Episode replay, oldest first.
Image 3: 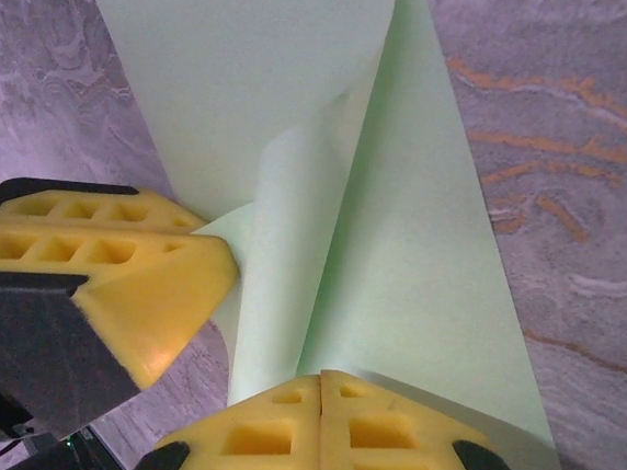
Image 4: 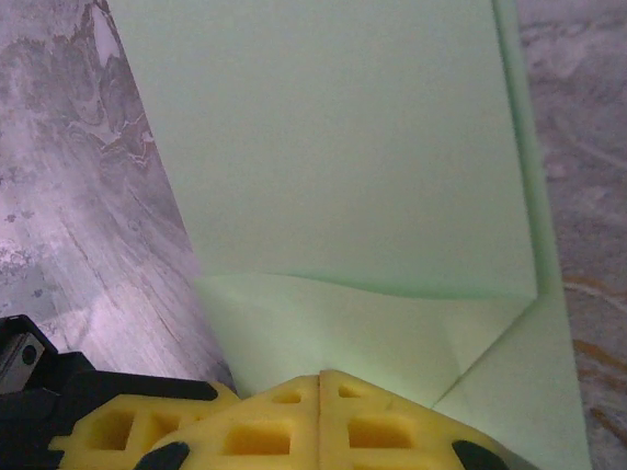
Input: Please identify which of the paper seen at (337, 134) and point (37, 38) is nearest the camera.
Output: That's the paper seen at (337, 134).
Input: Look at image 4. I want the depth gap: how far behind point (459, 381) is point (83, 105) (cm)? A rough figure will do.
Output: 11cm, approximately.
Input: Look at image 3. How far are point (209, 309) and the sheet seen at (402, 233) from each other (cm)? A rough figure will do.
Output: About 6cm, straight-line.
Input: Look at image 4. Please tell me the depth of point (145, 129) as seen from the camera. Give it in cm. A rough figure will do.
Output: Roughly 13cm.
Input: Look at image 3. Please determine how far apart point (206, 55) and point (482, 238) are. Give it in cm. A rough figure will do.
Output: Around 8cm, point to point.
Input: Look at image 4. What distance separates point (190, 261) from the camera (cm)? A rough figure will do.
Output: Roughly 14cm from the viewpoint.
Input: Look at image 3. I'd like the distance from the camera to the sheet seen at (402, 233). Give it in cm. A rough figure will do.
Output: Maybe 8cm.
